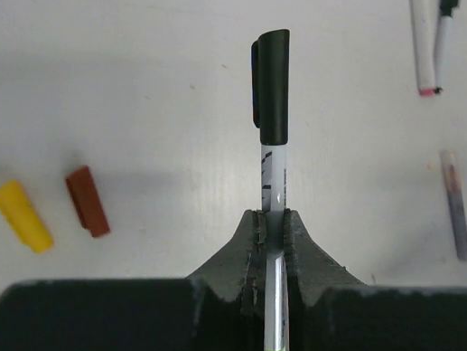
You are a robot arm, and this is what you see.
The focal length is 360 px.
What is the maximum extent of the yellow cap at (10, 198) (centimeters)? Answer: That's around 4.0 cm.
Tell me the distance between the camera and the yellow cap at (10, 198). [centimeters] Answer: 18.5 cm.
